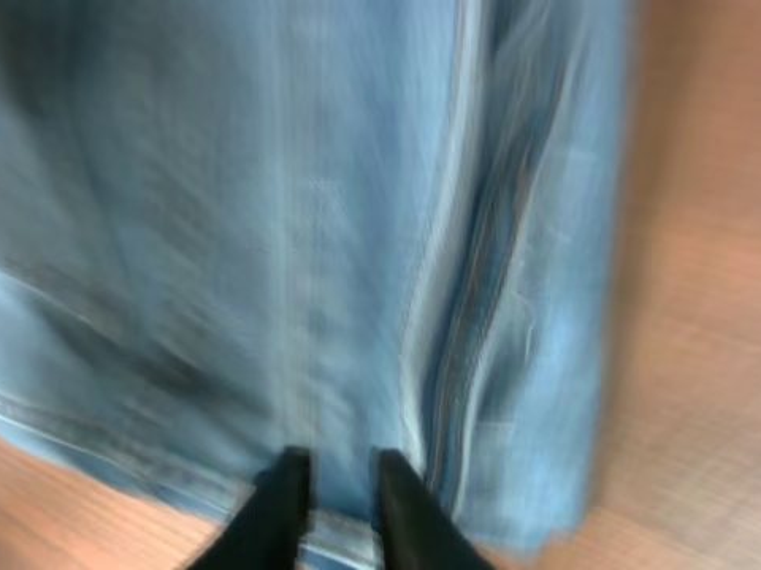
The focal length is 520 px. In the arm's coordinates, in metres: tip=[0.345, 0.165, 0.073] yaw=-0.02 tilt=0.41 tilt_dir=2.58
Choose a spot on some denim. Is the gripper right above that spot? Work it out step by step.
Denim: at (275, 195)
Going straight down, the gripper lands at: (423, 347)
Offset right in the picture ≈ -0.052 m
Offset up in the picture ≈ 0.046 m
Picture right, in the arm's axes = (cos(yaw), sin(yaw)) = (cos(-0.02), sin(-0.02)) = (1.000, -0.020)
Picture up, in the arm's axes = (-sin(yaw), cos(yaw)) = (0.020, 1.000)
Move = offset right * picture right + offset up * picture up = -0.052 * (1.000, -0.020) + 0.046 * (0.020, 1.000) = (-0.051, 0.047) m
New position = tip + move = (0.345, 0.165) + (-0.051, 0.047) = (0.294, 0.212) m
Distance to move = sqrt((-0.051)^2 + 0.047^2) = 0.069 m
Lined up (within 0.02 m)? 0.069 >= 0.02, so no
